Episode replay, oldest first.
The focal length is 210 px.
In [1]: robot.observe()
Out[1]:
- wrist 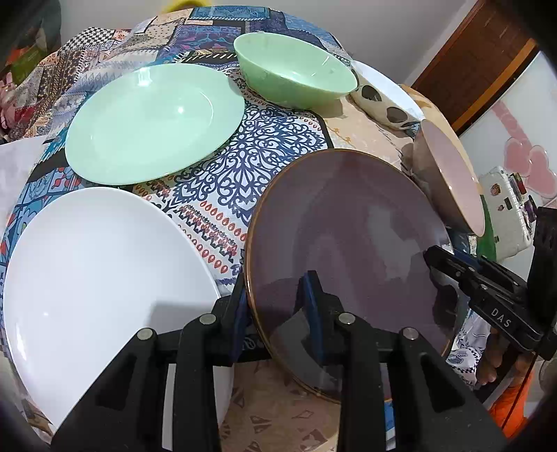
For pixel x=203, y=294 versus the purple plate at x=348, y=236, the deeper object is the purple plate at x=348, y=236.
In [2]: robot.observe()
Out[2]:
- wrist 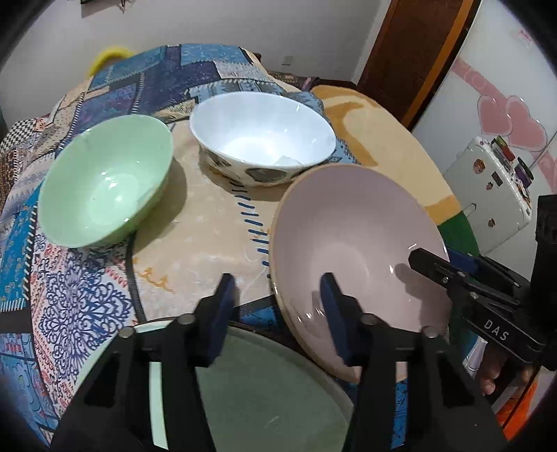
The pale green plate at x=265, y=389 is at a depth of 4 inches.
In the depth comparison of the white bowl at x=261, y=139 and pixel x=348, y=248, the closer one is pixel x=348, y=248.
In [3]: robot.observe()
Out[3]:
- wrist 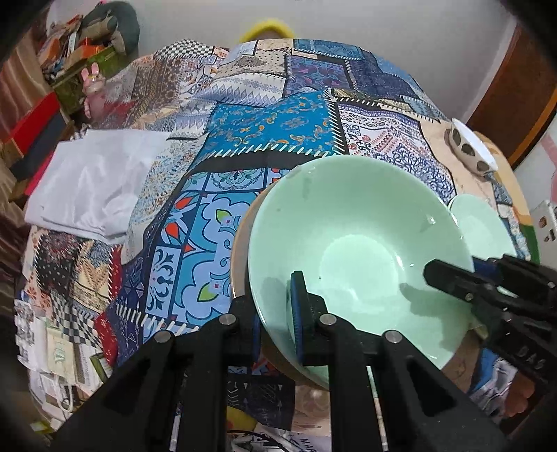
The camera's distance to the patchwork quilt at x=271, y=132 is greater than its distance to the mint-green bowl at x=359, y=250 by 4 inches.
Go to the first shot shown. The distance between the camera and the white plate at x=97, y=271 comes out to 4 inches.
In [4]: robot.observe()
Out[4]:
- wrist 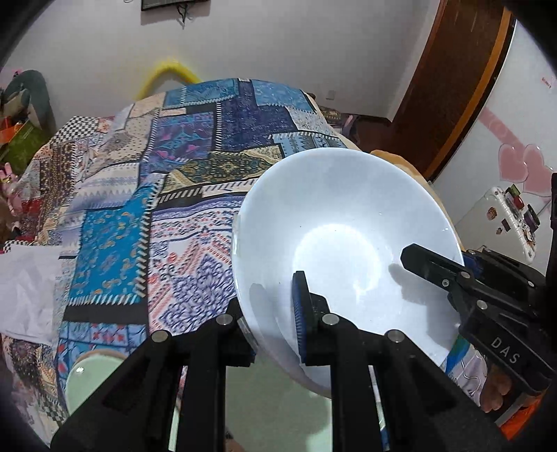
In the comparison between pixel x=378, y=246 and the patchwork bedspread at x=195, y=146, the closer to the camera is pixel x=378, y=246.
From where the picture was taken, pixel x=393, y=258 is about 5 inches away.
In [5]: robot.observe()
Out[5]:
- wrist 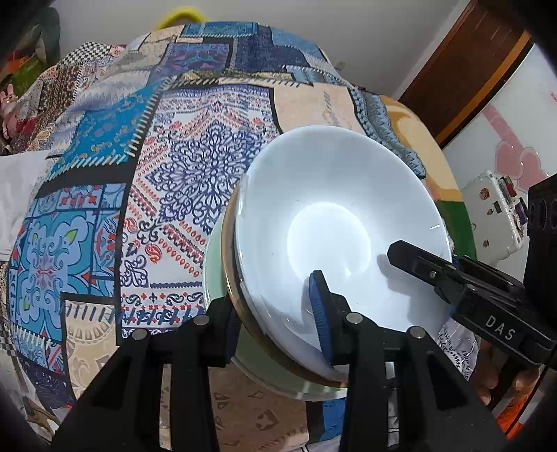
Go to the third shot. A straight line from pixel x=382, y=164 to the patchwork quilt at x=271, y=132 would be 6 inches long.
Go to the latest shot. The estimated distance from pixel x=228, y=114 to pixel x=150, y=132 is 4 inches.
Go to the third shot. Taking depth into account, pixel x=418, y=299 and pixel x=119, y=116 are 31 inches apart.
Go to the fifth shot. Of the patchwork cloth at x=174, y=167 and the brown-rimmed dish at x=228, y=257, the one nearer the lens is the brown-rimmed dish.
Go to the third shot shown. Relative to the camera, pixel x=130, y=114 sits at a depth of 18 inches.
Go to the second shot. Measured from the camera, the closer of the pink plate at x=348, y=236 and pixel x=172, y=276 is pixel x=172, y=276.
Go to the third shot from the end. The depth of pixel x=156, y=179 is 11 inches.
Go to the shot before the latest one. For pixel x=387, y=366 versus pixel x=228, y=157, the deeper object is pixel x=228, y=157.
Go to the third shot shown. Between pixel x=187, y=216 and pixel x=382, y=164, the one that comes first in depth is pixel x=382, y=164.
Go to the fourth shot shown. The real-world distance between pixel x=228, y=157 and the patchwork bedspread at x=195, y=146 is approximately 5 inches.
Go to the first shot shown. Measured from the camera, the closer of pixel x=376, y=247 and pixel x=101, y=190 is pixel x=101, y=190.
